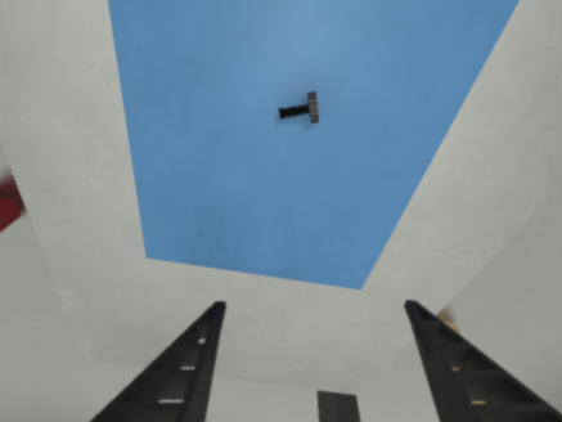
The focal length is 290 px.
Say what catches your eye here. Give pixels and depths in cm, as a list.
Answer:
- bolt (302,110): 30.6 cm

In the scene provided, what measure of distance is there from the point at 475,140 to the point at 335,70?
0.588ft

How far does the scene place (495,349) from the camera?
2.123 m

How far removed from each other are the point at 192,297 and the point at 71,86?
333 mm

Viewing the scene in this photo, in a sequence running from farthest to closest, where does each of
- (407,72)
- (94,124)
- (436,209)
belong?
1. (436,209)
2. (94,124)
3. (407,72)

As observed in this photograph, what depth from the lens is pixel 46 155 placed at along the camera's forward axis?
0.361m

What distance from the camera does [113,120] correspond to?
1.105 ft

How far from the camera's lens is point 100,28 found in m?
0.294

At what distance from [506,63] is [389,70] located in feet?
0.367

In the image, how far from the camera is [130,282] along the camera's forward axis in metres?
0.477

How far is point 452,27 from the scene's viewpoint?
0.925 ft

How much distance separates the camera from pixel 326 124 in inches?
13.01

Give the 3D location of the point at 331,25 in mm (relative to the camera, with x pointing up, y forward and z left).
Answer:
(164, 285, -46)

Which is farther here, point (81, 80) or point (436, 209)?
point (436, 209)

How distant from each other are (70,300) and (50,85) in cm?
36.9

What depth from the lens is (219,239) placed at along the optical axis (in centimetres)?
42.2

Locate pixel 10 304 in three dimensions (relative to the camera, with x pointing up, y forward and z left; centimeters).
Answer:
(-65.8, 196.6, 185.1)
